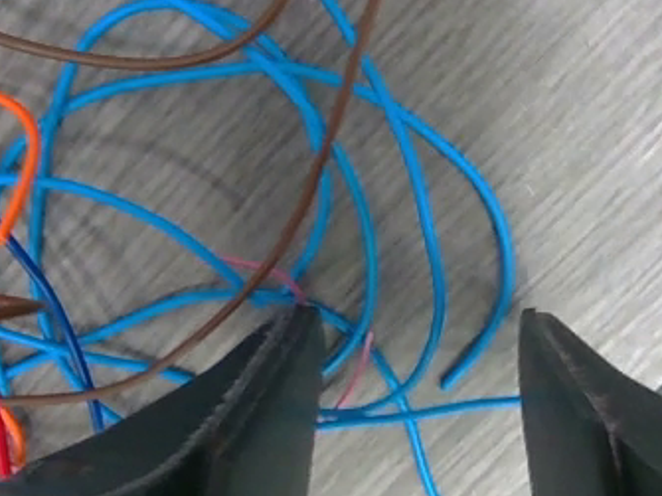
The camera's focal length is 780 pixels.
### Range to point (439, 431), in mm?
163 millimeters

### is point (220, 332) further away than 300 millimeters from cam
No

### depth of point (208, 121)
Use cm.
14.0 centimeters

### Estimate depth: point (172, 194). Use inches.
5.7 inches

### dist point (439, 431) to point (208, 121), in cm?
7.9 centimeters

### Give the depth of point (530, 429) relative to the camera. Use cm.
13.1 centimeters

